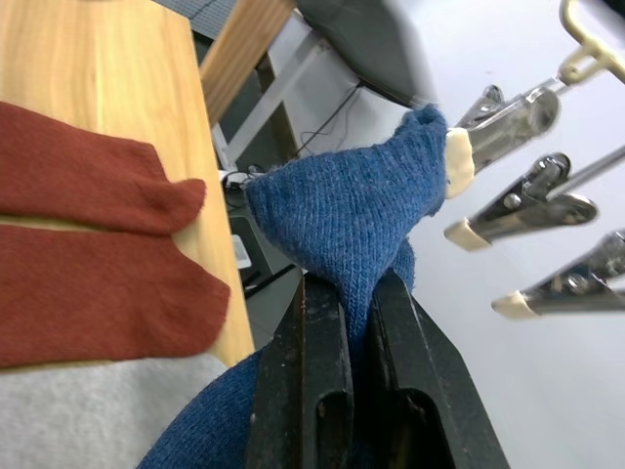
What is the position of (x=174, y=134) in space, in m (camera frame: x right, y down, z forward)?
(-0.126, -0.087, 0.344)

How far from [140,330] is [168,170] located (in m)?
0.138

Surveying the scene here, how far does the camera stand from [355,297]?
3.02 inches

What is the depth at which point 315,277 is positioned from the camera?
0.084 m

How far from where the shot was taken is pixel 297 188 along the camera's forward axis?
8.9cm

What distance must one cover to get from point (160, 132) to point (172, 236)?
0.343ft

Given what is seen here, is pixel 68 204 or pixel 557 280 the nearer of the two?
pixel 557 280

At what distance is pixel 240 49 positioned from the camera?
1.321ft

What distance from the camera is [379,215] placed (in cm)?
8.6

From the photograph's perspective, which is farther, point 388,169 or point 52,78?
point 52,78

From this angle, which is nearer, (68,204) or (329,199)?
(329,199)

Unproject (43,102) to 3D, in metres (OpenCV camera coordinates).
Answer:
(-0.196, -0.093, 0.274)

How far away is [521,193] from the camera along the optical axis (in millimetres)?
157

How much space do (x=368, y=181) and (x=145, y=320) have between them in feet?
0.681

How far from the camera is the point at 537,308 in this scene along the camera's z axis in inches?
6.71

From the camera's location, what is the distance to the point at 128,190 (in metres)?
0.280

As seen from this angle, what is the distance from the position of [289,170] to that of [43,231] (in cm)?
21.5

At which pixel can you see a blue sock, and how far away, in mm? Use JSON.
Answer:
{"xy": [353, 210], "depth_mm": 86}
